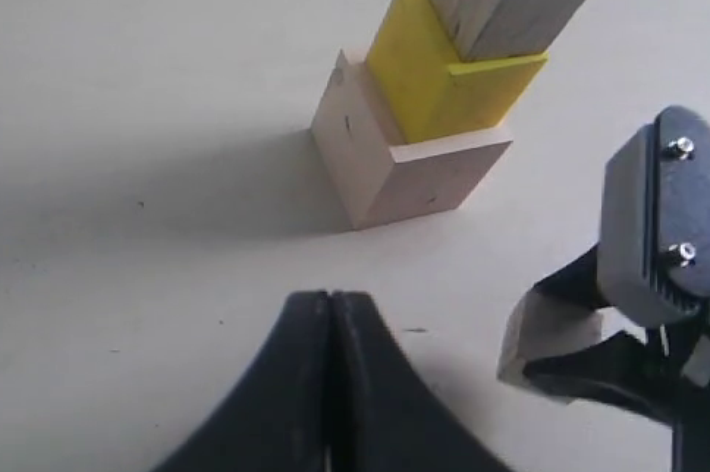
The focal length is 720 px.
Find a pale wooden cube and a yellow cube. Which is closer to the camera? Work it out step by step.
Pale wooden cube: pixel (388, 179), depth ≈ 39.4 cm
Yellow cube: pixel (440, 94), depth ≈ 35.6 cm
Compare the depths: 35.6 < 39.4
Answer: yellow cube
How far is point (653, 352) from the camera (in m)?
0.285
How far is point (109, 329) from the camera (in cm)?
37.2
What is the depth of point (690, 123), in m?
0.273
